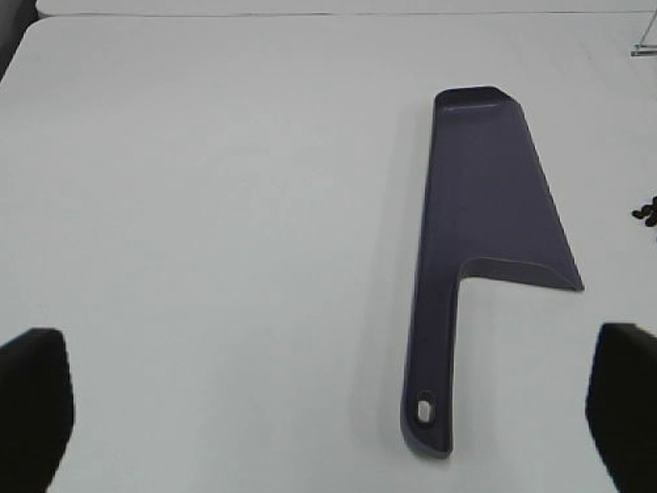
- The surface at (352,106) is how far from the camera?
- Looks like 55.4 centimeters.
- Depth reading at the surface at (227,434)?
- 37.9 centimeters, roughly.
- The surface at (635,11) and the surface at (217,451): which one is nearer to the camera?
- Looks like the surface at (217,451).
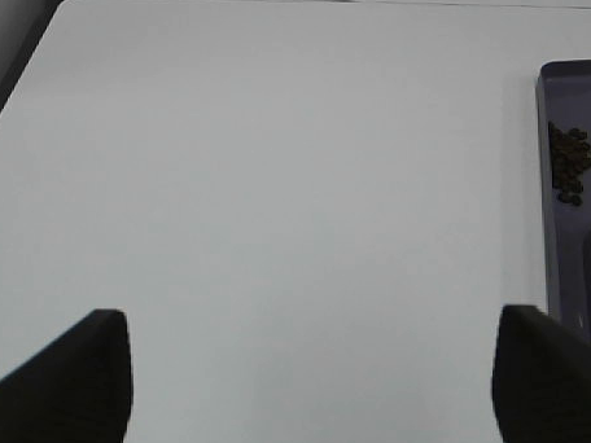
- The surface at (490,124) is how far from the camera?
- Looks like 52.8 centimeters.
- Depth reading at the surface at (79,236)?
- 45.7 centimeters, roughly.
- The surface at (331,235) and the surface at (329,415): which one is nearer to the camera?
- Looks like the surface at (329,415).
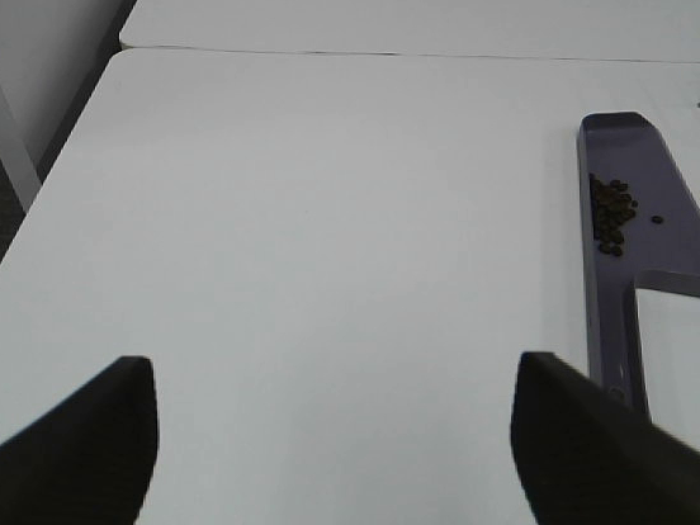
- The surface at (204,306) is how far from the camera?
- Looks like 44.2 centimeters.
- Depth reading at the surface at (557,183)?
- 52.7 centimeters, roughly.
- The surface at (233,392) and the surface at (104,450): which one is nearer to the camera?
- Looks like the surface at (104,450).
